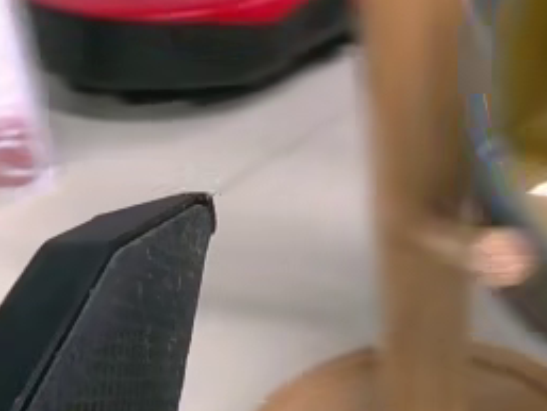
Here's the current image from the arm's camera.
Verify: the spot at (92, 120) has smaller depth from the camera than the spot at (424, 167). Return a boolean.
false
Given the spot at (433, 139) and the spot at (81, 269), return the one farther from the camera.
spot at (433, 139)
Calculate the distance from the spot at (424, 167) to the spot at (109, 333). In centimeters, please. Leave out the unit.
11.0
Where along the depth axis is the spot at (109, 333), counting from the camera (centimeters)? Leave out the unit.
7.6
From this vantage point, how far off is the spot at (241, 135) (centimeters)? Leave out the unit.
47.1
